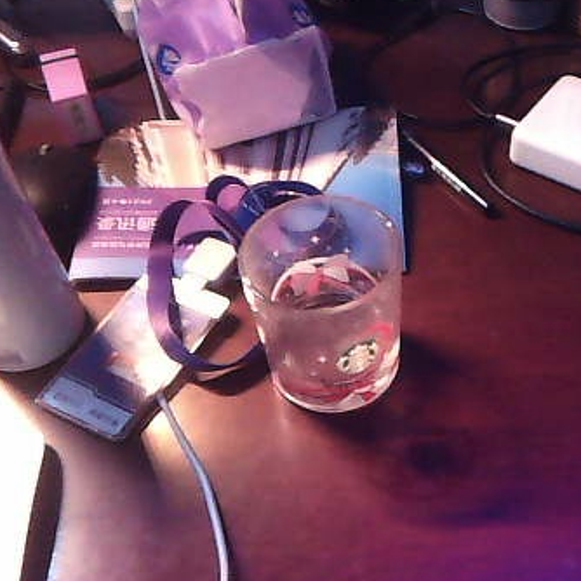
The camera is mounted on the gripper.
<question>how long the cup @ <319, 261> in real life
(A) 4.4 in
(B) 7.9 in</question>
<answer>A</answer>
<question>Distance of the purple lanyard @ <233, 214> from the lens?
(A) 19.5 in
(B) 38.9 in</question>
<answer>A</answer>
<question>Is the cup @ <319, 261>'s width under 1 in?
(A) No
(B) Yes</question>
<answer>A</answer>
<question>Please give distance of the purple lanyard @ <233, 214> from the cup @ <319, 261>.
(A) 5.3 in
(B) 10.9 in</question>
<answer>A</answer>
